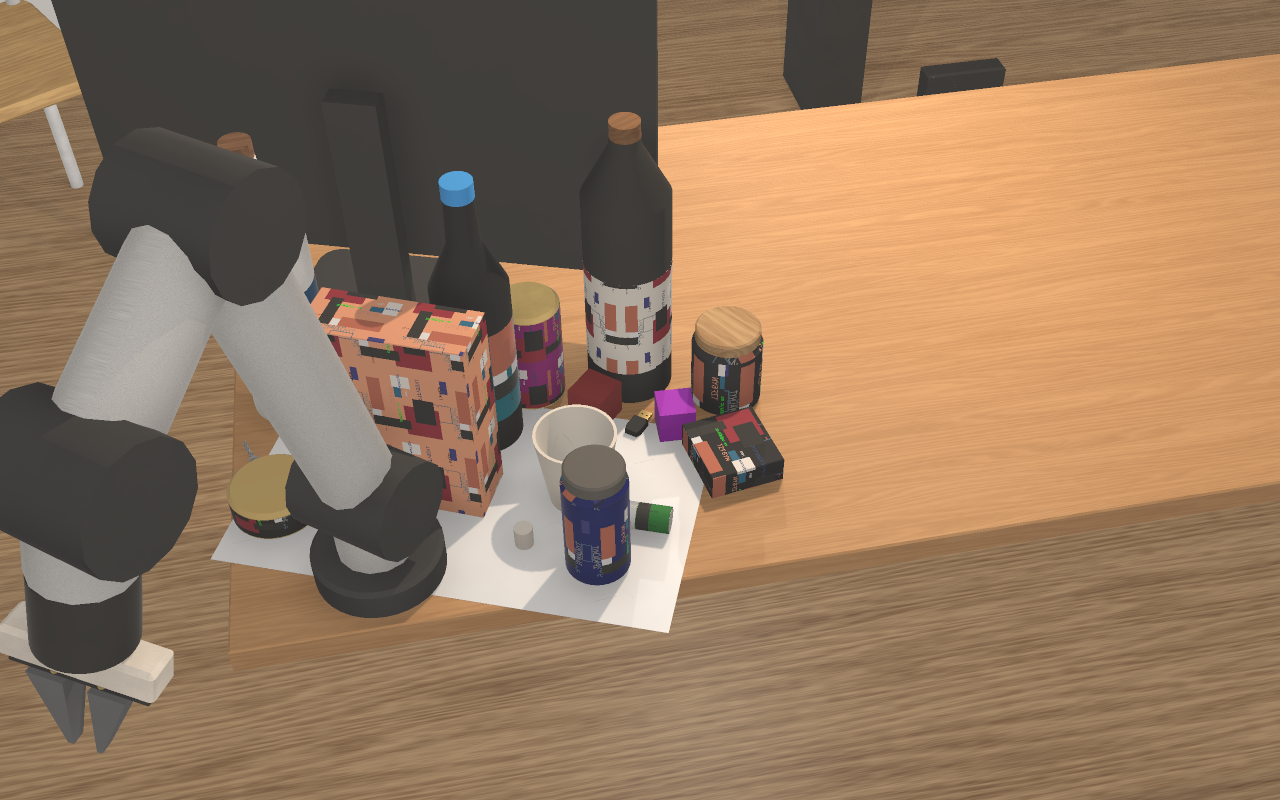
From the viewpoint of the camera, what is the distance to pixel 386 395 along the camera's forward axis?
123.0 cm

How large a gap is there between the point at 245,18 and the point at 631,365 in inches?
19.66

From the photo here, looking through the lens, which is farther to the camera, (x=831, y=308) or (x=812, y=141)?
(x=812, y=141)

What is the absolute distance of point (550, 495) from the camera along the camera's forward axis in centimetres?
131.6

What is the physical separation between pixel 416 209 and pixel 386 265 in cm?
7.1

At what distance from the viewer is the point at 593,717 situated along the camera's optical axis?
2138 mm

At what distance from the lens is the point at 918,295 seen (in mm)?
1551

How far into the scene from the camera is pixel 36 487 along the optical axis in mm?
787

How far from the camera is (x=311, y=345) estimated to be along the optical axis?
0.997 metres

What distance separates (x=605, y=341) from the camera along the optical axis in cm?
137.9

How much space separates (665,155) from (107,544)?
1094 millimetres

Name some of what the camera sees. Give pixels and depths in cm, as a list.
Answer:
- box [423,385]: 120.9 cm
- USB stick [638,423]: 139.4 cm

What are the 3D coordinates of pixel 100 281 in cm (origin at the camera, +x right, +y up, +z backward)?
(-115.0, 25.3, -293.8)

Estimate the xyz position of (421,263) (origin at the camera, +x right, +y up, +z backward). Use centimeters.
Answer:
(-25.2, 15.7, -158.7)

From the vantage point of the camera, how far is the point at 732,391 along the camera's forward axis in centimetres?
138.2

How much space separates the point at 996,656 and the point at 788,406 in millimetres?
982

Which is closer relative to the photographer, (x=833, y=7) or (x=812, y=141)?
(x=812, y=141)

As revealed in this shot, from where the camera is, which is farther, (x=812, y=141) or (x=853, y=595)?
(x=853, y=595)
